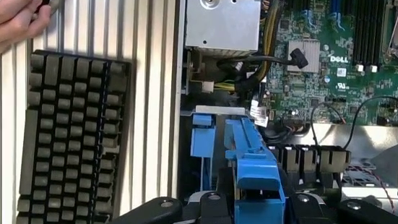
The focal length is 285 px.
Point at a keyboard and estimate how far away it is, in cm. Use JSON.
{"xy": [68, 153], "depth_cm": 37.7}
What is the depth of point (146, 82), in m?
0.406
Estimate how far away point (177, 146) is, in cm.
24.3
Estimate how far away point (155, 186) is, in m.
0.414
